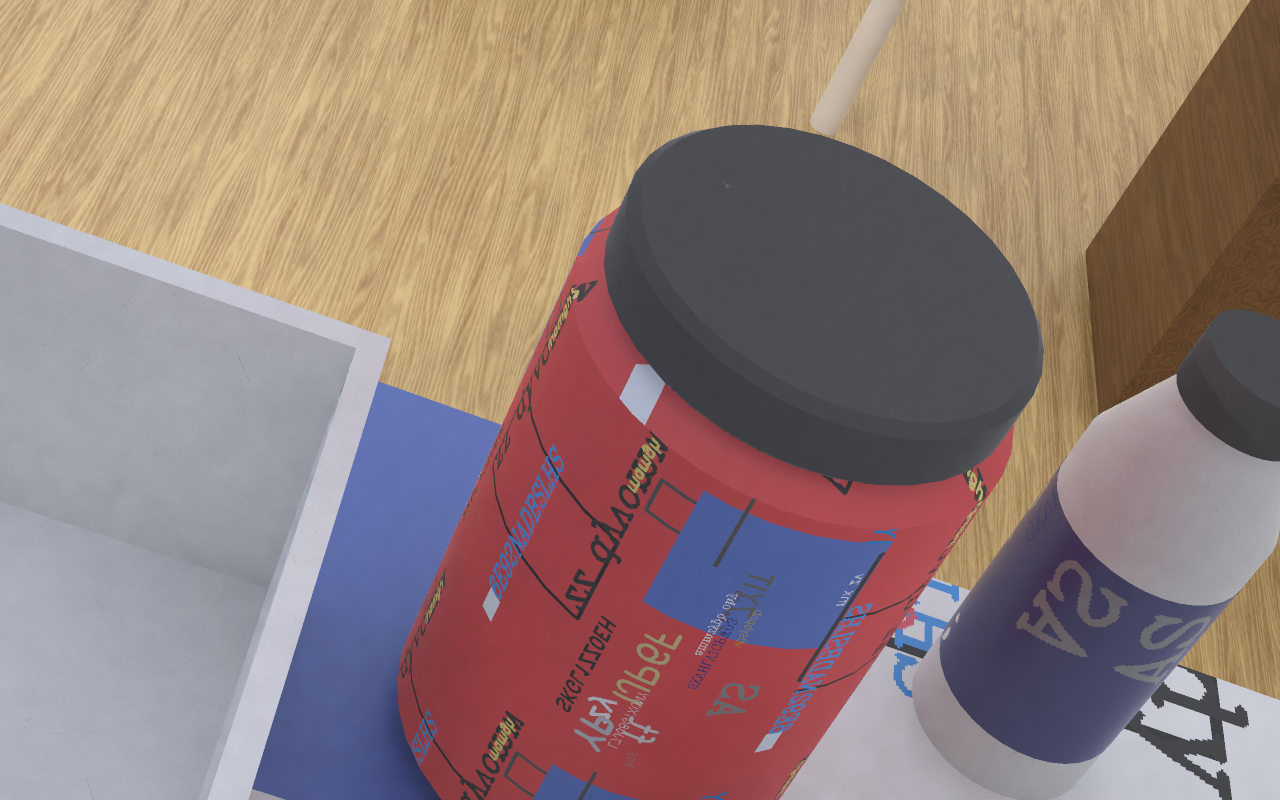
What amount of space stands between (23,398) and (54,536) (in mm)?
34

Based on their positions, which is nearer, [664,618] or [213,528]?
[664,618]

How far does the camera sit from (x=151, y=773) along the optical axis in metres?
0.391

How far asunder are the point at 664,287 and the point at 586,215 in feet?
4.518

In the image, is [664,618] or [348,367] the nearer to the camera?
[664,618]

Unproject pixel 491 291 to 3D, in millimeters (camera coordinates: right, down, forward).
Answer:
(-115, -84, 1589)

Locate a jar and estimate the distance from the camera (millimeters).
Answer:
(719, 478), 332 millimeters

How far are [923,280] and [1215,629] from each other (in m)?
1.331

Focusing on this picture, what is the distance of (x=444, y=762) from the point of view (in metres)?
0.403

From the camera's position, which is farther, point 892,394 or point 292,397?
point 292,397

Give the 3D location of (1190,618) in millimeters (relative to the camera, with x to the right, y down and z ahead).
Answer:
(115, 46, 430)

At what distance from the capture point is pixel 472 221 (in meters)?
1.641

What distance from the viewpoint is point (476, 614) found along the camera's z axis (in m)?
0.385

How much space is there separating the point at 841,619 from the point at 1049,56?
1920mm

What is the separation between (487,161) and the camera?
5.593ft

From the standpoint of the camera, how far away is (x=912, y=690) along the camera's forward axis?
1.585 ft

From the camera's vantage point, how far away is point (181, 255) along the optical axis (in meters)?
1.493

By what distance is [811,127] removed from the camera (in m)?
1.920
